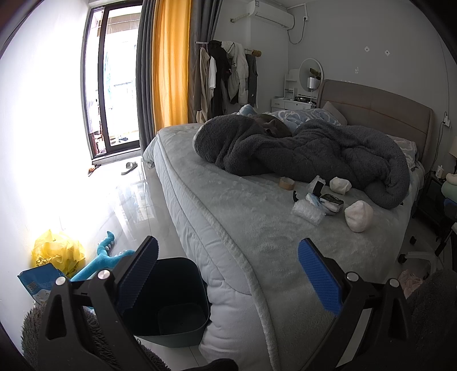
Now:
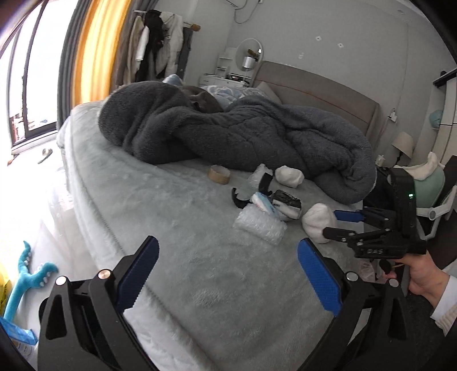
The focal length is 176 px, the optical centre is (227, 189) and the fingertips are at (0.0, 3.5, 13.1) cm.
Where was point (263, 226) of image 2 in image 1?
[308, 212]
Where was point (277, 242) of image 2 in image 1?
[317, 223]
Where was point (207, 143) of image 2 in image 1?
[277, 161]
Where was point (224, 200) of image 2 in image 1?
[288, 200]
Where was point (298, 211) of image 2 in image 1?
[337, 206]
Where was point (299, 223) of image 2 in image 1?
[340, 217]
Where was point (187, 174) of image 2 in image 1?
[263, 183]
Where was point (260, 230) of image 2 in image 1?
[307, 215]
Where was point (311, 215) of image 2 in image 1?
[350, 209]
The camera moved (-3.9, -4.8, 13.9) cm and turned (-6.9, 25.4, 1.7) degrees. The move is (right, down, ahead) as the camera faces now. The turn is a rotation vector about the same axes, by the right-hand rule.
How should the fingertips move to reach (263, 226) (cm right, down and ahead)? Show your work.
Match in image 1: (308, 212)
Lens distortion: too large to triangulate
Depth ~ 22.7 cm
Right of the camera ~ 4.8 cm
Down from the camera ~ 4.9 cm
From the fingertips = (right, down, depth) - fingertips = (4.8, 4.9, 22.7) - (0.0, 3.5, 13.1) = (4.8, 1.4, 9.6) cm
Between the fingers? no
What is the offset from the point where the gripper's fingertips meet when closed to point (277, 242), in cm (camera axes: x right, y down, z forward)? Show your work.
Match in image 1: (317, 223)
Lens distortion: too large to triangulate
Depth ~ 22.3 cm
Right of the camera ~ 6.8 cm
Down from the camera ~ 7.1 cm
From the fingertips = (right, down, depth) - fingertips = (6.8, 7.1, 22.3) - (0.0, 3.5, 13.1) = (6.8, 3.6, 9.2) cm
Between the fingers? no
